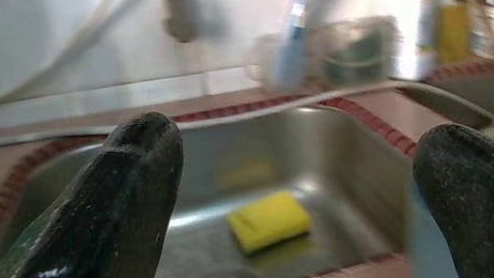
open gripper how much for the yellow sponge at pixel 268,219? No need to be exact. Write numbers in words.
seven centimetres
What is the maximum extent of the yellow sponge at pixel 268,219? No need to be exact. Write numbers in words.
ten centimetres
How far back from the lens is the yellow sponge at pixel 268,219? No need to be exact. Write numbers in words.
fifty-six centimetres
